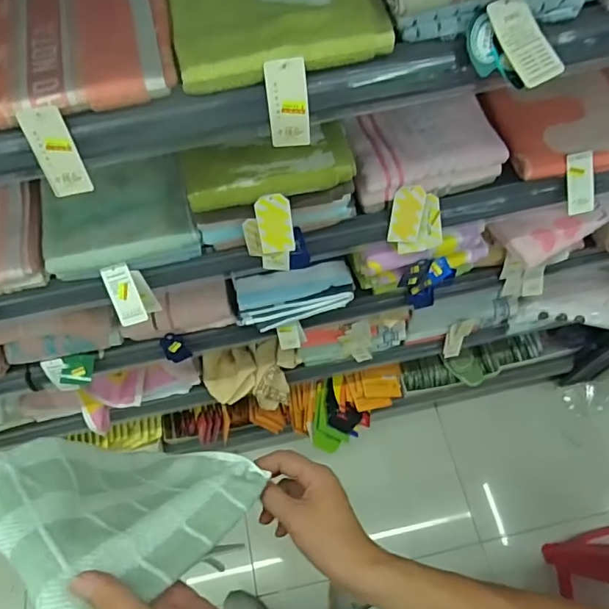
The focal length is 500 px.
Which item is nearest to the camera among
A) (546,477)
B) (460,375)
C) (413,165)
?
(413,165)

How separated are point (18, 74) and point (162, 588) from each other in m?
0.419

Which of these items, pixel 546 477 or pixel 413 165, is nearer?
pixel 413 165

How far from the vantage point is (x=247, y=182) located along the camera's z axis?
53.0 cm

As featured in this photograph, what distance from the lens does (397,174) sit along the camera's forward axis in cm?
59.8

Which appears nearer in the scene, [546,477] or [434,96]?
[434,96]

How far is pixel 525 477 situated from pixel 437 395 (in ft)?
1.981

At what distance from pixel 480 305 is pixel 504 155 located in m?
0.527

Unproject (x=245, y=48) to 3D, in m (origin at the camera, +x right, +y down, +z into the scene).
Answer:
(-0.049, -0.215, 0.416)

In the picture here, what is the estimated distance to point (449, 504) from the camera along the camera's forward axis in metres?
1.502

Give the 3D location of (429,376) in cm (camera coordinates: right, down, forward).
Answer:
(34.5, 19.9, 138.1)

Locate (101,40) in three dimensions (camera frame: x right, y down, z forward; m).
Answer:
(-0.177, -0.230, 0.431)

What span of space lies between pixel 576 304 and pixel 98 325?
0.978 meters

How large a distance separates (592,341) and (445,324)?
515 millimetres

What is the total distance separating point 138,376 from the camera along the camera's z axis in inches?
43.50

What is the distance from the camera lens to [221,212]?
1.844ft

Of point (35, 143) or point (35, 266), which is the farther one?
point (35, 266)

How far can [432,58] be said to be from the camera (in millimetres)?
445

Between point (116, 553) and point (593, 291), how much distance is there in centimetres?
108.0

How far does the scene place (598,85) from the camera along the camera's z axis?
70.0 centimetres

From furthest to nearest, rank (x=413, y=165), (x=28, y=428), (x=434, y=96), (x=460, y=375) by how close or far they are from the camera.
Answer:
1. (x=460, y=375)
2. (x=28, y=428)
3. (x=413, y=165)
4. (x=434, y=96)

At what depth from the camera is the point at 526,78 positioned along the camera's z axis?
1.378 feet

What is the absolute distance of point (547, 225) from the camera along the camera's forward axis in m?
0.783
